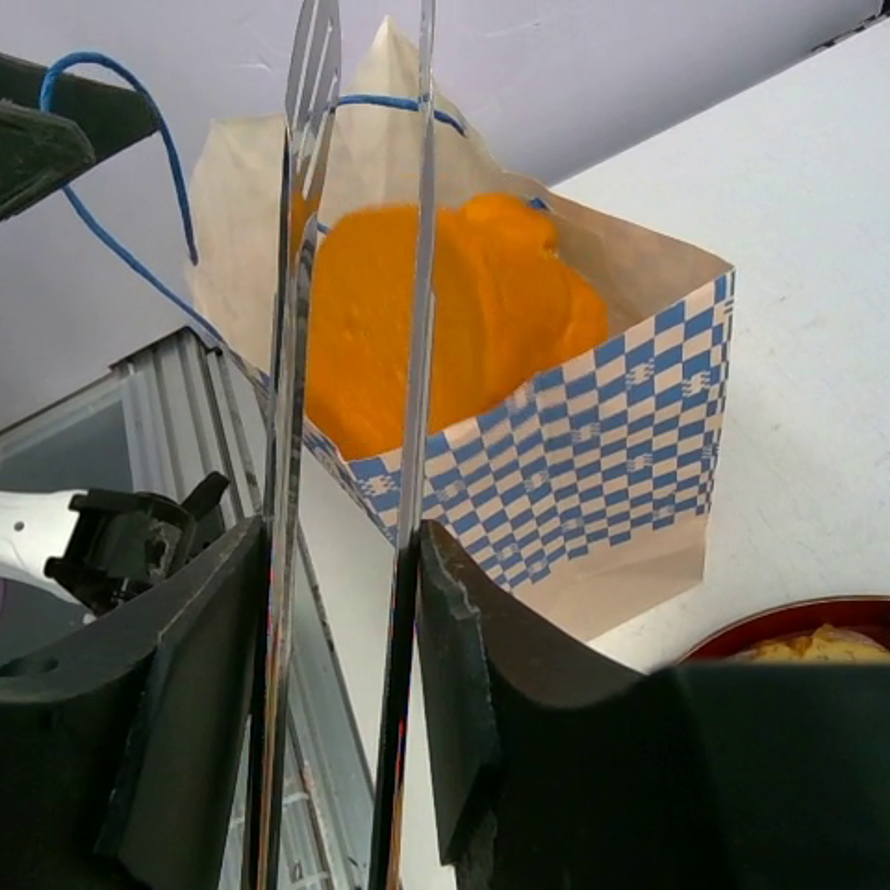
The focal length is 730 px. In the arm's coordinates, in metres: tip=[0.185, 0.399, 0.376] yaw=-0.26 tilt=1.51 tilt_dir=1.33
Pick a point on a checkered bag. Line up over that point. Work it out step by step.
Checkered bag: pixel (579, 486)
Going straight down, the gripper lands at: (559, 816)
Gap right in the picture ≈ 0.046 m
Gap up in the picture ≈ 0.105 m
Picture right, in the arm's axes = (cos(yaw), sin(yaw)) = (cos(-0.26), sin(-0.26)) = (0.966, -0.257)
Picture up, in the arm's axes = (-sin(yaw), cos(yaw)) = (0.257, 0.966)
Move = gap right · picture right + gap up · picture up = 0.046 · (0.966, -0.257) + 0.105 · (0.257, 0.966) = (0.071, 0.090) m
Target = tip + move = (0.185, 0.399) + (0.071, 0.090) = (0.256, 0.489) m
Distance to move = √(0.071² + 0.090²) = 0.115 m
Lined up to begin with (within 0.02 m)? 0.115 ≥ 0.02, so no
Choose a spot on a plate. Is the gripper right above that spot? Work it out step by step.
Plate: pixel (866, 616)
Going straight down, the gripper lands at: (559, 816)
Gap right in the picture ≈ 0.186 m
Gap up in the picture ≈ 0.088 m
Picture right, in the arm's axes = (cos(yaw), sin(yaw)) = (cos(-0.26), sin(-0.26)) = (0.966, -0.257)
Picture up, in the arm's axes = (-sin(yaw), cos(yaw)) = (0.257, 0.966)
Move = gap right · picture right + gap up · picture up = 0.186 · (0.966, -0.257) + 0.088 · (0.257, 0.966) = (0.202, 0.037) m
Target = tip + move = (0.185, 0.399) + (0.202, 0.037) = (0.387, 0.436) m
Distance to move = √(0.202² + 0.037²) = 0.205 m
Lined up (within 0.02 m)? 0.205 ≥ 0.02, so no
